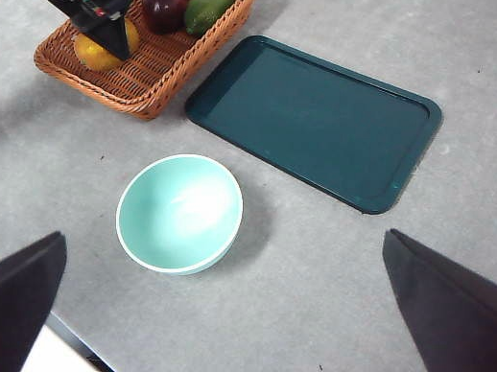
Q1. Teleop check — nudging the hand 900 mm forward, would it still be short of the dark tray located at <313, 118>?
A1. No

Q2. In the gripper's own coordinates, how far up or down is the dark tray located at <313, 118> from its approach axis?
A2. Down: 86 mm

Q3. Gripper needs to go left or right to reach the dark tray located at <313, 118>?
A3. Right

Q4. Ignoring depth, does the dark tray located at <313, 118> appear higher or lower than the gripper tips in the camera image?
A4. Higher

